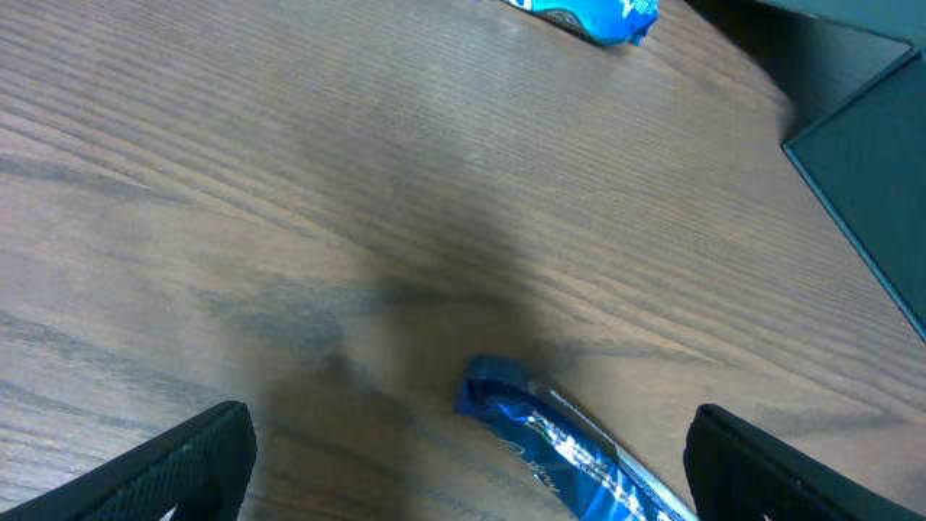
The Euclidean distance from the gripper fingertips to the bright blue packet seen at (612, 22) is 26.3 cm.
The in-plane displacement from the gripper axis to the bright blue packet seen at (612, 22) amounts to 8.6 cm right and 7.8 cm up.
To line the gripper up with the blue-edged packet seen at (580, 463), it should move 4.3 cm right and 7.1 cm down.
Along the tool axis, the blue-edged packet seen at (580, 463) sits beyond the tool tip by 5.1 cm.
